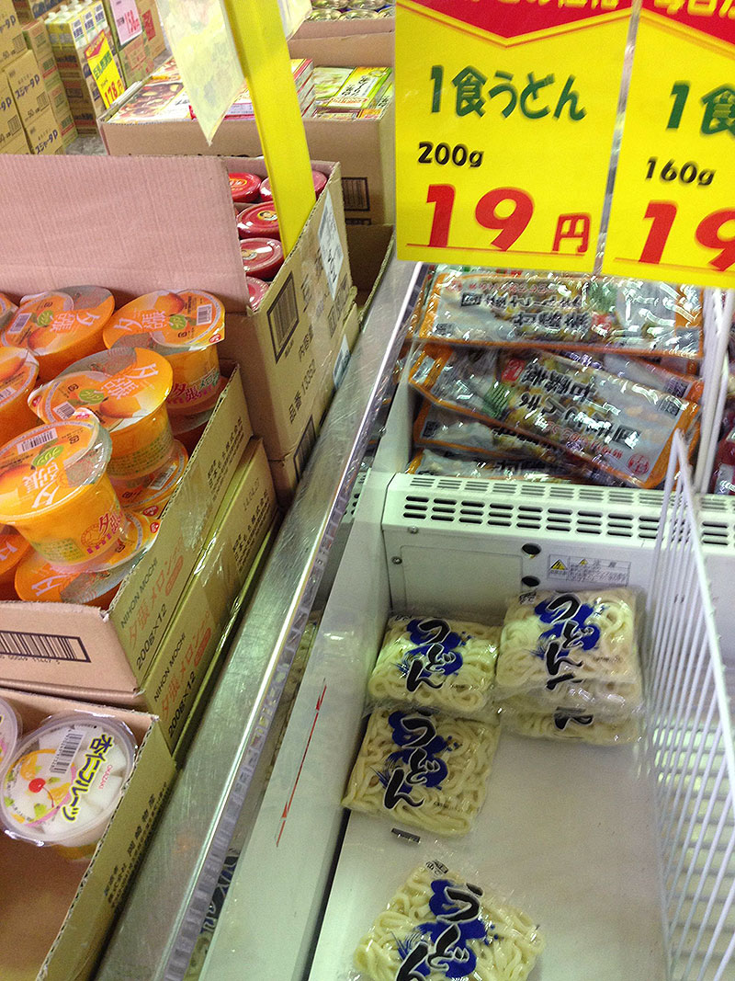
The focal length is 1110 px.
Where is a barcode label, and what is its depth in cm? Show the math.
Position in the image: (283, 317)
Edges: (277, 360), (290, 274)
Size in the image = √((290 − 277)² + (360 − 274)²) = 87 px
Physical size ≈ 6.9 cm
Depth = focal length × physical size / size in the image = 1110 × 6.9 / 87 = 88.0 cm
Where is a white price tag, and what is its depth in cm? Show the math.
Position in the image: (331, 245)
Edges: (325, 191), (333, 298)
Size in the image = √((333 − 325)² + (298 − 191)²) = 107 px
Physical size ≈ 9.6 cm
Depth = focal length × physical size / size in the image = 1110 × 9.6 / 107 = 99.6 cm
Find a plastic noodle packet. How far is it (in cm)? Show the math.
Position in the image: (560, 407)
Edges: (413, 362), (684, 433)
Size in the image = √((684 − 413)² + (433 − 362)²) = 280 px
Physical size ≈ 29.3 cm
Depth = focal length × physical size / size in the image = 1110 × 29.3 / 280 = 116.2 cm
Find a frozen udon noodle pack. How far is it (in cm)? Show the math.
Position in the image: (423, 770)
Edges: (350, 776), (491, 764)
Size in the image = √((491 − 350)² + (776 − 764)²) = 142 px
Physical size ≈ 12.8 cm
Depth = focal length × physical size / size in the image = 1110 × 12.8 / 142 = 100.1 cm
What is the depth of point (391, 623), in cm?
111.1
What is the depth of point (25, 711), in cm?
75.8
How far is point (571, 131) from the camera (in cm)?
80.5
